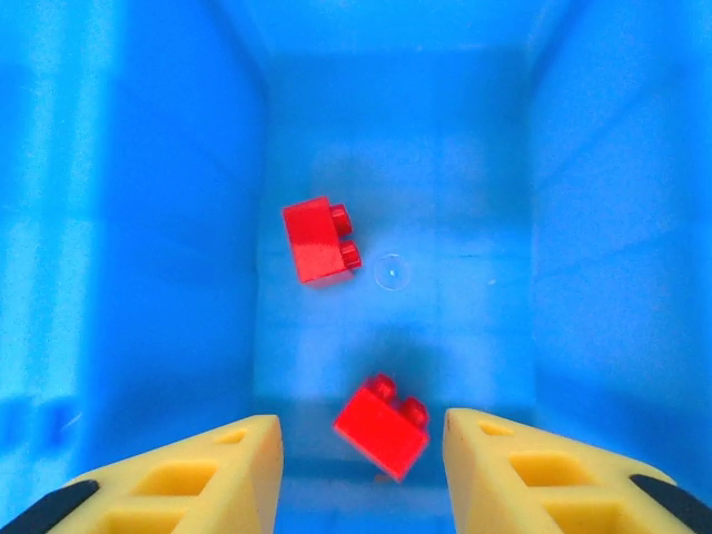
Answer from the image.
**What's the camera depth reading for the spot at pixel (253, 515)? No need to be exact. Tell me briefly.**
It's roughly 7 cm from the lens.

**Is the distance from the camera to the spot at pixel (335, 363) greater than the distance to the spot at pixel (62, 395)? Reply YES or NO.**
YES

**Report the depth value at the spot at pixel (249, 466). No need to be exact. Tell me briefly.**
The camera is 7 cm from the spot at pixel (249, 466).

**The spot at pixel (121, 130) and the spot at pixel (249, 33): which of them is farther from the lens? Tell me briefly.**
The spot at pixel (249, 33) is further away.

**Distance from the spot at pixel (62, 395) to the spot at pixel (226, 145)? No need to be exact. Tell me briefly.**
I'd say 11 cm.

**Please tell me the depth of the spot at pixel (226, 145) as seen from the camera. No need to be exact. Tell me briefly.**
I'd say 17 cm.

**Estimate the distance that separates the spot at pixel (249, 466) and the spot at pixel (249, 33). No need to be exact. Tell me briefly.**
About 18 cm apart.

